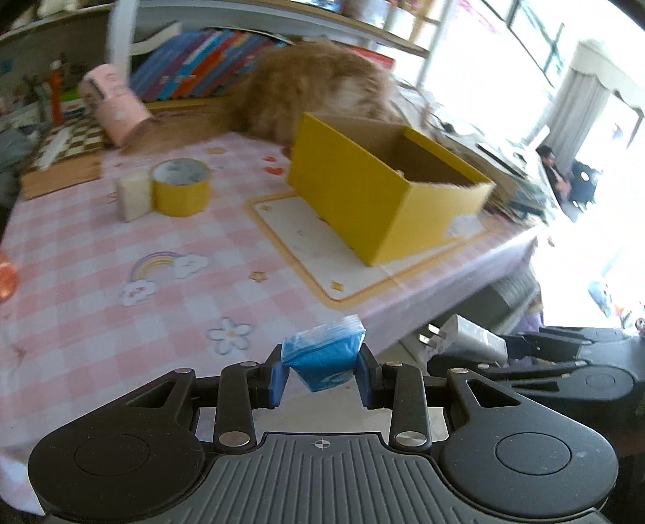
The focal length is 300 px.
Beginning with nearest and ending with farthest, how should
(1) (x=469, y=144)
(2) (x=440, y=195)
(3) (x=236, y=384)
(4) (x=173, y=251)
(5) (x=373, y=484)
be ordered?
(5) (x=373, y=484)
(3) (x=236, y=384)
(4) (x=173, y=251)
(2) (x=440, y=195)
(1) (x=469, y=144)

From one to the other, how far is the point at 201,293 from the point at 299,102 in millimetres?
435

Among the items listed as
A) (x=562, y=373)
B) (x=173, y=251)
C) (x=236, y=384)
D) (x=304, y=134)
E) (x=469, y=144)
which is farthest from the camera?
(x=469, y=144)

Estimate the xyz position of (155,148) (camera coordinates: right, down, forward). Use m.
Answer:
(-0.304, -0.231, 0.443)

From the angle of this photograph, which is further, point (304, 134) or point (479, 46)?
point (479, 46)

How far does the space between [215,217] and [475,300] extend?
0.996 m

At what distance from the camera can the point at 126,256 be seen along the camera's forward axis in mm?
271

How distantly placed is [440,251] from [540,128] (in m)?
3.477

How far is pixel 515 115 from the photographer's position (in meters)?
1.974

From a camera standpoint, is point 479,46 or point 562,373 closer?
point 562,373

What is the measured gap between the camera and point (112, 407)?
0.062 metres

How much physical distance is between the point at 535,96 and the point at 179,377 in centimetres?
327.6

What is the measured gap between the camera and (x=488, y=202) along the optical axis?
0.674 meters

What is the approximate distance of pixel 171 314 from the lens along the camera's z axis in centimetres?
24.3

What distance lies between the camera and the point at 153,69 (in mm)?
487

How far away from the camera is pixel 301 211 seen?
40.8cm

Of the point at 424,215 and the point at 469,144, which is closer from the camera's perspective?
the point at 424,215

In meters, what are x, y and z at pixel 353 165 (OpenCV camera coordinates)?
(0.034, -0.131, 0.335)

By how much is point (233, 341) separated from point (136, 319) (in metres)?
0.091

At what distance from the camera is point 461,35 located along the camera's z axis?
1092mm

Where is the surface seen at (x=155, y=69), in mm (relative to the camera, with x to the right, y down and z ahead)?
(-390, -482, 489)

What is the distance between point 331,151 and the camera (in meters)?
0.359

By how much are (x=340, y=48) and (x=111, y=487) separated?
0.687 metres
